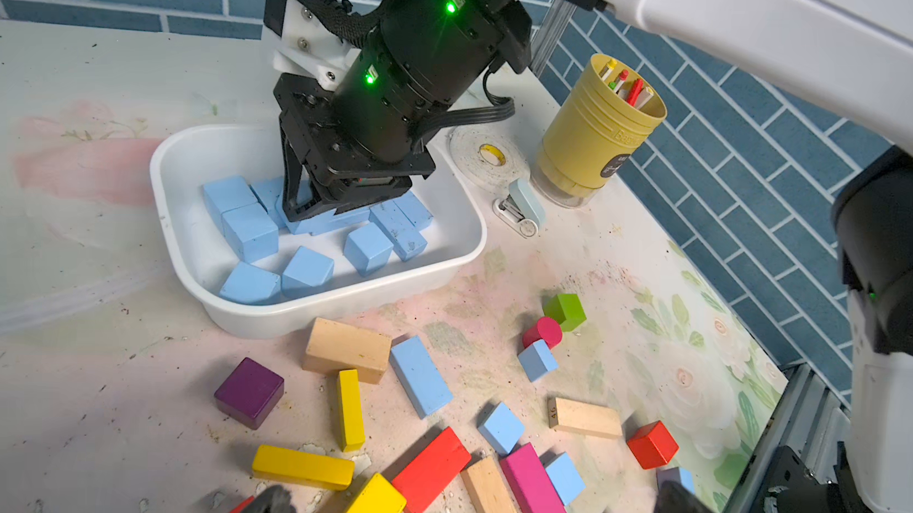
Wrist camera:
Moving at the same steady speed straight from the camera, which could the gripper reach last, the pale stapler-like gadget or the purple cube @ (x=249, y=392)? Answer in JSON. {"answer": "the pale stapler-like gadget"}
With view-space z negative in front of the camera, would the pale stapler-like gadget or the purple cube @ (x=249, y=392) have a z of greater magnitude? Answer the pale stapler-like gadget or the purple cube @ (x=249, y=392). Answer in JSON. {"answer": "the pale stapler-like gadget"}
Sweeping a vertical line from the image's left edge toward its right, would it reach the pale stapler-like gadget before the purple cube @ (x=249, y=392)? Answer in JSON. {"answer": "no"}
Hand placement for shoving the purple cube @ (x=249, y=392) away from the gripper: left or right side of it, from the camera's view? Answer in JSON. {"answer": "right"}
When listing objects in order starting from the image's left edge, does the pale stapler-like gadget come after or before the gripper? Answer in JSON. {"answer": "after"}
